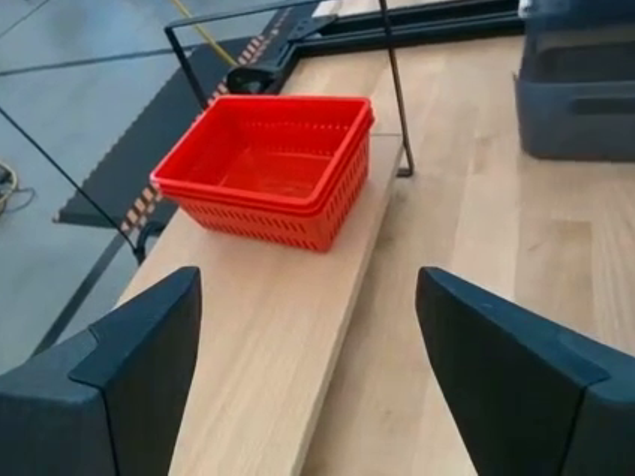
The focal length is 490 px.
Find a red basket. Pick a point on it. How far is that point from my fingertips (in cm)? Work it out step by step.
Where the fingertips would meet: at (312, 296), depth ≈ 11.0 cm
Red basket: at (261, 171), depth ≈ 46.1 cm
Ahead = object depth - fingertip depth = 46.1 - 11.0 = 35.1 cm
Right of the fingertips ≈ -1.6 cm
Down from the fingertips ≈ -5.7 cm
Total distance = sqrt(ahead^2 + right^2 + down^2) = sqrt(35.1^2 + (-1.6)^2 + (-5.7)^2) = 35.6 cm
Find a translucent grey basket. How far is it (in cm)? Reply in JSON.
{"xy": [631, 63], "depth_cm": 47.0}
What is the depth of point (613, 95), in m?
0.35
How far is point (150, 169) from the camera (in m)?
2.40
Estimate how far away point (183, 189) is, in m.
0.39
